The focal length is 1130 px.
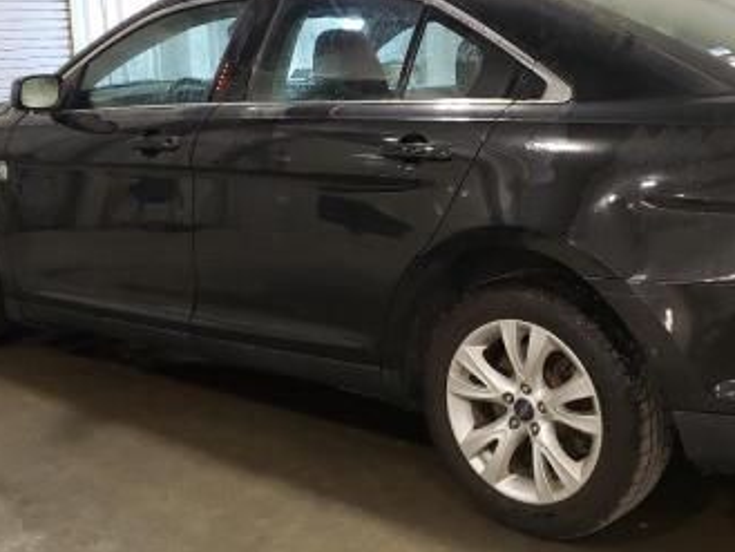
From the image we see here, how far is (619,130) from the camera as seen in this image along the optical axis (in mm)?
2502

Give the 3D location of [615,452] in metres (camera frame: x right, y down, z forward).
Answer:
(0.57, 0.41, 2.59)

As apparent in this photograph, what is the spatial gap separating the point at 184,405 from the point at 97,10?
20.6ft

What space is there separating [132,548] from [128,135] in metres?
1.37

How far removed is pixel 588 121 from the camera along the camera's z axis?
8.41ft

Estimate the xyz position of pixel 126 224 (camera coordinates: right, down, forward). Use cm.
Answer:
(-77, -17, 375)

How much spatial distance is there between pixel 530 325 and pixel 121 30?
78.3 inches

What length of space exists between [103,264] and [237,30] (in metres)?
0.93

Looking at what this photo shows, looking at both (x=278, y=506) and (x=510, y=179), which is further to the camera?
(x=278, y=506)

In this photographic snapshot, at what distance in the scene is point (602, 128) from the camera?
2532 millimetres

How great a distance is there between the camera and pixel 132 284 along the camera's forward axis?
379cm

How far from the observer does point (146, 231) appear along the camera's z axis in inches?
145

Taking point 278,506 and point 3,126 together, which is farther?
point 3,126

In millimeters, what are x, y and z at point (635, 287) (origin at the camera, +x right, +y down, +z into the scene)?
(592, 25, 2456)

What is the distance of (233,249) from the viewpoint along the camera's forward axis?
3396mm

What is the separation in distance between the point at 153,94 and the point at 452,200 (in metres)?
1.44

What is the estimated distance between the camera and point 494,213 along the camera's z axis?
8.83 ft

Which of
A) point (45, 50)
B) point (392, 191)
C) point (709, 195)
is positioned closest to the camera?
point (709, 195)

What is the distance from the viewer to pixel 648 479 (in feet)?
8.63

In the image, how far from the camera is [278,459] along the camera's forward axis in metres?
3.49

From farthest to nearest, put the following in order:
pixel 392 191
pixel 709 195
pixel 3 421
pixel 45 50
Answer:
pixel 45 50 → pixel 3 421 → pixel 392 191 → pixel 709 195

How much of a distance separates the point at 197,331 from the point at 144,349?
1177 millimetres

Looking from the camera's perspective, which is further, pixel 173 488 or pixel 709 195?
pixel 173 488
